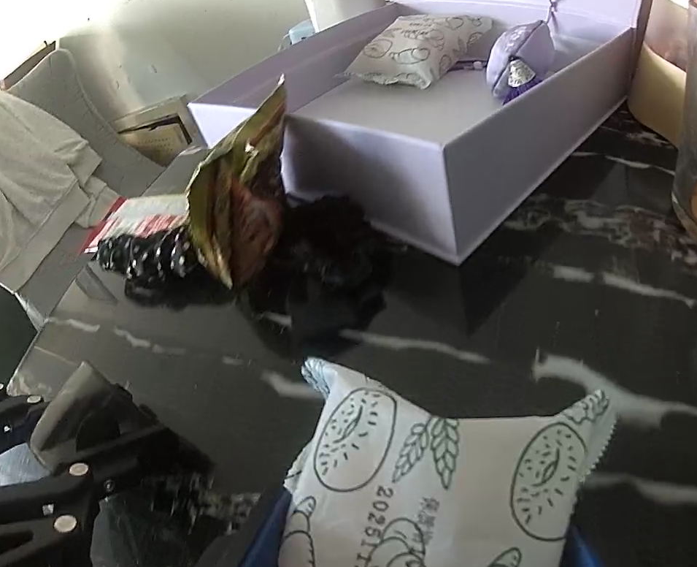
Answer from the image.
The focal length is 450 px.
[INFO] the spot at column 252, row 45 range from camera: 73.0 centimetres
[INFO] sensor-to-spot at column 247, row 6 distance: 66.5 centimetres
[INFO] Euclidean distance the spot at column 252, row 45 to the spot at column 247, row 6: 8.2 centimetres
